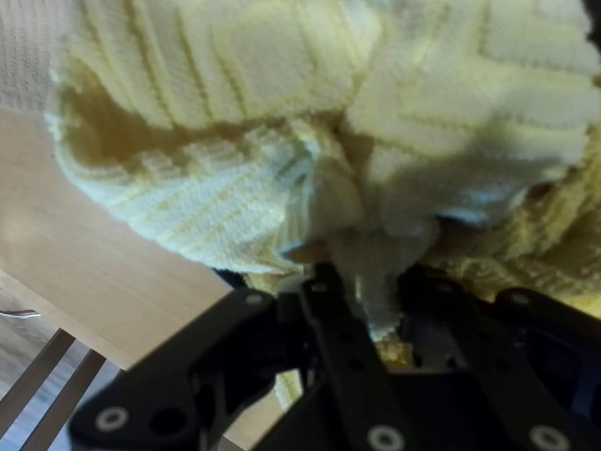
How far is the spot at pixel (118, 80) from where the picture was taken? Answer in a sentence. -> It's roughly 0.131 m from the lens.
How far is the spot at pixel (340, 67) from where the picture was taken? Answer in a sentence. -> It's roughly 0.130 m from the lens.
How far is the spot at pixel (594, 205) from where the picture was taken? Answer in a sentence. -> It's roughly 0.134 m from the lens.
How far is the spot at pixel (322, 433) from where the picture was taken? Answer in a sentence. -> It's roughly 0.080 m from the lens.
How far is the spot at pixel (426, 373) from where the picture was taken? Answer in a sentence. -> It's roughly 0.098 m from the lens.
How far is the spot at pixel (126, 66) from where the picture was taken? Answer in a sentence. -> It's roughly 0.130 m from the lens.
